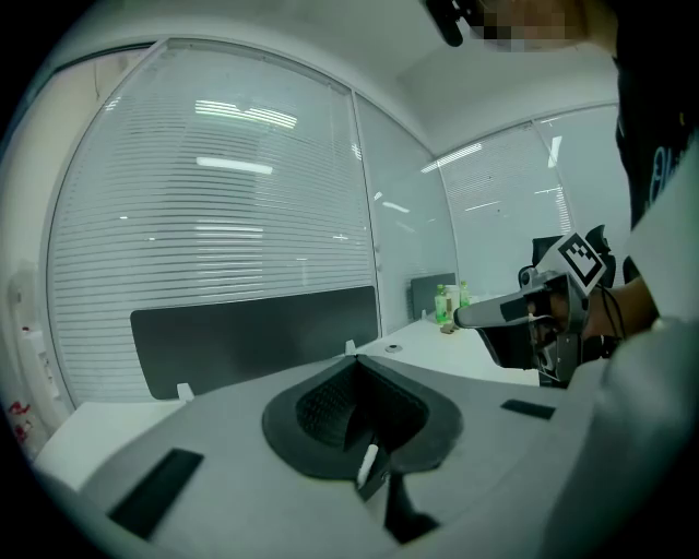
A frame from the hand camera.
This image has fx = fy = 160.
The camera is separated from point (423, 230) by 111 centimetres.
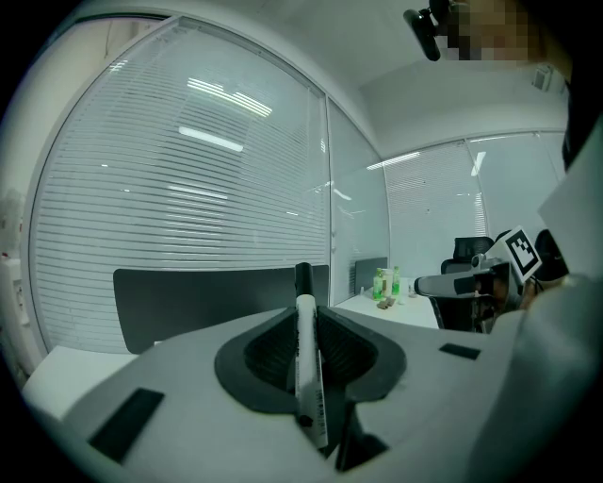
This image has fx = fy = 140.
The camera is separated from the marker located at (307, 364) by 8 centimetres.
